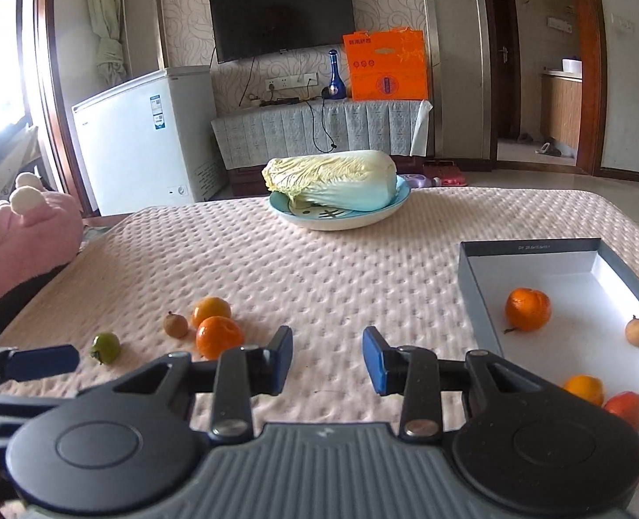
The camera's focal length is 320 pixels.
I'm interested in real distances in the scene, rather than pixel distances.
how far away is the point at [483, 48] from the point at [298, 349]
That's roughly 215.8 cm.
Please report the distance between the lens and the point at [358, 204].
Around 42.8 cm.
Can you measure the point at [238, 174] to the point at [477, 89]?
~159.8 cm
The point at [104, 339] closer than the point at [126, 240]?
Yes.
